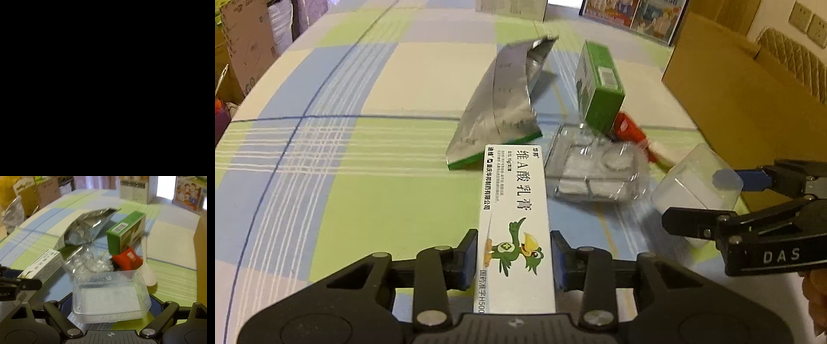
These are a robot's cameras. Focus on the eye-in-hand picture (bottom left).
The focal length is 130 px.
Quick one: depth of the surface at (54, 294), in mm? The surface at (54, 294) has a depth from the camera of 206 millimeters.
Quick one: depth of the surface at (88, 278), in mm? The surface at (88, 278) has a depth from the camera of 123 millimeters.
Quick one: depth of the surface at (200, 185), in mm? The surface at (200, 185) has a depth from the camera of 313 millimeters.
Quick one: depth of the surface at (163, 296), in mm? The surface at (163, 296) has a depth from the camera of 186 millimeters.
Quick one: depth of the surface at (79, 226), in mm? The surface at (79, 226) has a depth from the camera of 281 millimeters.
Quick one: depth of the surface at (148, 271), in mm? The surface at (148, 271) has a depth from the camera of 211 millimeters.
